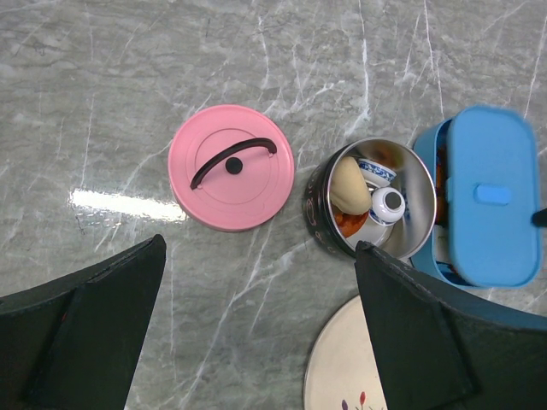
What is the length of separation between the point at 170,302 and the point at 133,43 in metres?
0.254

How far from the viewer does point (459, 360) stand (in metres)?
0.066

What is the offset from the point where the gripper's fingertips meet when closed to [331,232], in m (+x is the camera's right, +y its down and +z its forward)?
(0.058, 0.005, 0.148)

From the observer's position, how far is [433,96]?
1.384 feet

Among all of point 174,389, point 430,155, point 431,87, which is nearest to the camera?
point 174,389

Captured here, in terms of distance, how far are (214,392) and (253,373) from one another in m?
0.039

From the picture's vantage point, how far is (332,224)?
0.291 m

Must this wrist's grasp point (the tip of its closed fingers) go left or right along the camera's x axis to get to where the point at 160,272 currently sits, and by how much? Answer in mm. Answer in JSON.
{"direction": "left", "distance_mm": 43}

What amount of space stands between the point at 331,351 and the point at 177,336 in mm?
151

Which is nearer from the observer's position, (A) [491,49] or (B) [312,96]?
(B) [312,96]

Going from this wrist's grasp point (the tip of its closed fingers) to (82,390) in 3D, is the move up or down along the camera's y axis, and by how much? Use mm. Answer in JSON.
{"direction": "down", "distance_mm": 31}

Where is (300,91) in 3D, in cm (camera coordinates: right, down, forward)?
(3.1, -12.8, 37.0)

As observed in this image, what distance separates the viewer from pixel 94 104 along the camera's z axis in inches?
12.18

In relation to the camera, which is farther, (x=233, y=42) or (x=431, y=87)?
(x=431, y=87)

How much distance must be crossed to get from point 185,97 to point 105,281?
0.272m

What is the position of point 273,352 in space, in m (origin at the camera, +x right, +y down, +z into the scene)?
(0.002, 0.142, 0.327)

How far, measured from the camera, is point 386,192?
1.131ft

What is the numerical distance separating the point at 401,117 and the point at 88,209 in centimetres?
35.6

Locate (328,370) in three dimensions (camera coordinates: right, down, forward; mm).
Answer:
(56, 163, 331)

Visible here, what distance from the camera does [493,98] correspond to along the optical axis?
1.476ft

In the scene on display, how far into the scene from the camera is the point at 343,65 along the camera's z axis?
0.390 metres

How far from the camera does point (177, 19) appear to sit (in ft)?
1.120

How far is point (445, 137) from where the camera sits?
0.368 m

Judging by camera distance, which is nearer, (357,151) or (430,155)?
(357,151)

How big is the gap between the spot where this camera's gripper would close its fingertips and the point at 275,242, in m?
0.193

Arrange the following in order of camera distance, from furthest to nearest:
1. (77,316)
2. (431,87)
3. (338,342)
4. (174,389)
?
1. (431,87)
2. (338,342)
3. (174,389)
4. (77,316)

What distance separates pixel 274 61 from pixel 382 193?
0.184 metres
